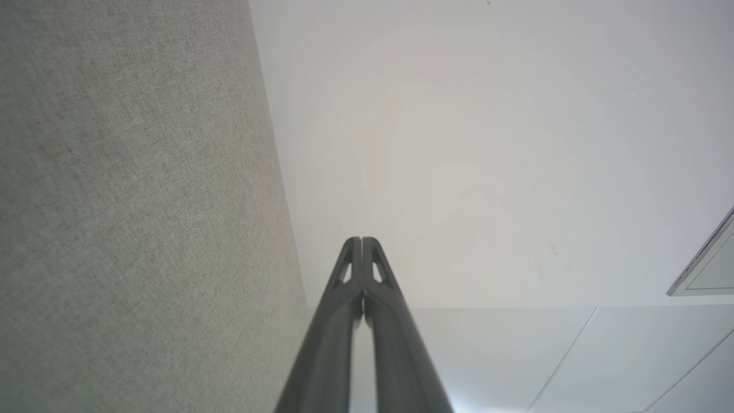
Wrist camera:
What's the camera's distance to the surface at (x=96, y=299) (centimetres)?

Around 13.4 centimetres.

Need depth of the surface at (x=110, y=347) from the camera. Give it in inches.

Around 5.6 inches.

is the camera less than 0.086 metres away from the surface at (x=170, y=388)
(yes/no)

No.

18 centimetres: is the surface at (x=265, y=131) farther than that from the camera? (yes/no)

Yes.

